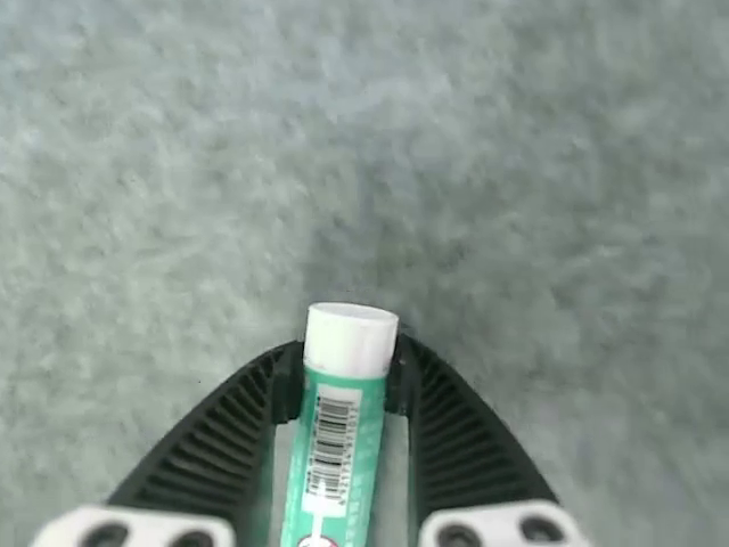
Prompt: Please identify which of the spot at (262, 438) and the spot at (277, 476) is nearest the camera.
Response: spot at (262, 438)

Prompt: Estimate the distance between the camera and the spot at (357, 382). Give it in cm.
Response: 11

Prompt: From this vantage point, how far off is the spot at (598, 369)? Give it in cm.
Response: 13

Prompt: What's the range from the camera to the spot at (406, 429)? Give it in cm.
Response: 13

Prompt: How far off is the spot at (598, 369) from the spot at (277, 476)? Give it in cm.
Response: 8

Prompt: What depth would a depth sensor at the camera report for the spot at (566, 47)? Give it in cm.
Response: 12

